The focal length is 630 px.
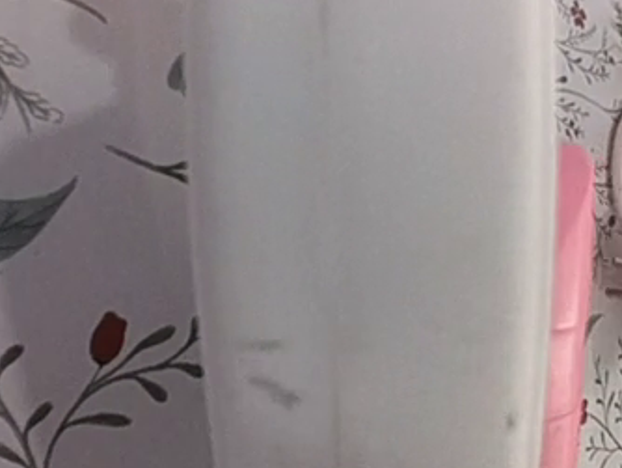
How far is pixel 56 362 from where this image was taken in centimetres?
12.4

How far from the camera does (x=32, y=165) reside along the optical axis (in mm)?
120

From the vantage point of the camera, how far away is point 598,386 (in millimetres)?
275

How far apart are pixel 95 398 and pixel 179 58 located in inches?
3.06

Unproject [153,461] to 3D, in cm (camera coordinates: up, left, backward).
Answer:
(-5.2, 3.7, -13.7)

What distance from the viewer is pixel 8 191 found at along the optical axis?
0.384ft

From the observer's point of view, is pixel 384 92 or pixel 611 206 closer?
pixel 384 92

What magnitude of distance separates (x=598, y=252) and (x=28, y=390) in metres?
0.243

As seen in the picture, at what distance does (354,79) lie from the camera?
0.044 metres

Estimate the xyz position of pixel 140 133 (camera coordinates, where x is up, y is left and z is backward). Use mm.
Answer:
(22, 38, -136)

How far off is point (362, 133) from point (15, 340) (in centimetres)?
10.1

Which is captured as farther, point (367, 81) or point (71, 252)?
point (71, 252)

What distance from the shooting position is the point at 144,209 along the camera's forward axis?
0.447 feet

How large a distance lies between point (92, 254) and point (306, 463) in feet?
0.299

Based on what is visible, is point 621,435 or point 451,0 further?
point 621,435

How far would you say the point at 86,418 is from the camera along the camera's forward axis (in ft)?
0.418

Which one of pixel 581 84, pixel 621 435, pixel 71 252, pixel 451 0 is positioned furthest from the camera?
pixel 621 435

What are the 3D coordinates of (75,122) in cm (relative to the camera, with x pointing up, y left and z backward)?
(2.3, 5.0, -12.6)

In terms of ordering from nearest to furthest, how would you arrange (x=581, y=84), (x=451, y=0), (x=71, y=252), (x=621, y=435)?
(x=451, y=0) < (x=71, y=252) < (x=581, y=84) < (x=621, y=435)

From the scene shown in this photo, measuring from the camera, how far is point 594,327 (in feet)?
0.888

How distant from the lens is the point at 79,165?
0.127 meters

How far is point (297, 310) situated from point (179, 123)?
102 mm
